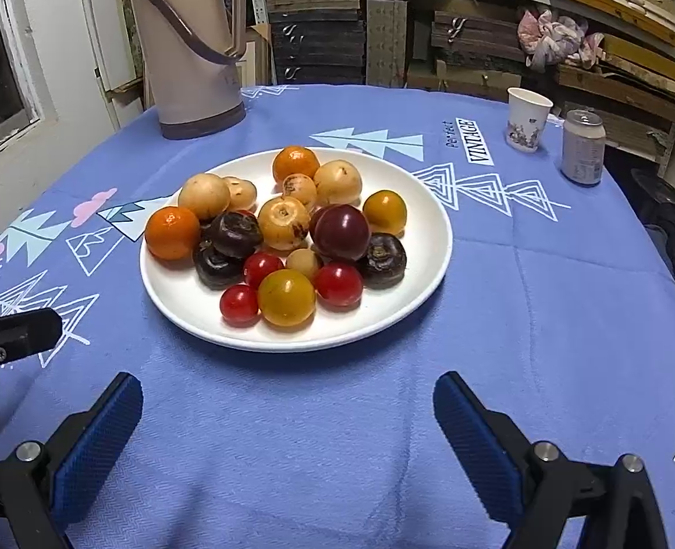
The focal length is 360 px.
<question>What's the straight distance from the can at (582, 147) over to the tall beige thermos at (194, 34)? Answer in cm. Leave out the unit.</question>
<answer>55.6</answer>
<question>Estimate the camera's range to the paper cup at (528, 119). Answer in cm. Leave out the unit.</question>
<answer>43.0</answer>
<question>Is the tall beige thermos at (194, 34) farther from the camera than the surface at (173, 281), or is it the other way around?</question>
<answer>tall beige thermos at (194, 34)</answer>
<question>Given 11 cm, is the white plate at (432, 255) nearer the camera than that?</question>
<answer>no</answer>
<question>Measure the white plate at (432, 255) to the paper cup at (528, 119), straight line. Answer in cm. Leave out the unit.</question>
<answer>33.5</answer>
<question>Quick one: depth of the can at (582, 147)? Answer in cm. Leave out the unit.</question>
<answer>36.9</answer>
